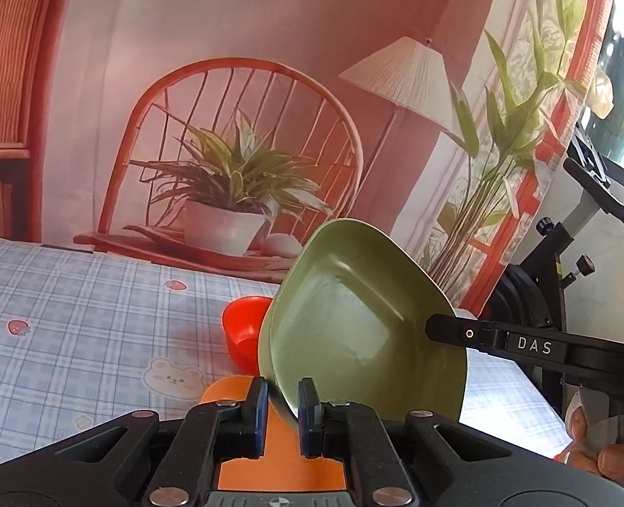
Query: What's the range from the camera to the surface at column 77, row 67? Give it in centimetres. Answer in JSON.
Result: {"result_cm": 40.1}
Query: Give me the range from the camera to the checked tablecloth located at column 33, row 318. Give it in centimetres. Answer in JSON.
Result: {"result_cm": 31.9}
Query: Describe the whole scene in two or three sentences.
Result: A black gripper at the bottom of the view faces a cloth-covered table where a green dish is tilted up on its side, with a red bowl and an orange item close by. Another black gripper arm reaches in from the right, with part of a hand visible below it. Behind the table hangs a printed backdrop of a room with a chair, a potted plant and a lamp, and some exercise-type equipment stands at the right.
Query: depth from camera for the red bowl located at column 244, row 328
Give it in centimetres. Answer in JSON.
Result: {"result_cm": 40.8}
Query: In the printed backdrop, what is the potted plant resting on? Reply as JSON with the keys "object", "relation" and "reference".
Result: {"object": "potted plant", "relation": "on", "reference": "chair"}
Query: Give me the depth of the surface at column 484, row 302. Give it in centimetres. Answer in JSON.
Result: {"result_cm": 88.8}
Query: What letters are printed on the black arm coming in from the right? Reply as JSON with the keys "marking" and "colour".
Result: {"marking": "DAS", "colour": "white"}
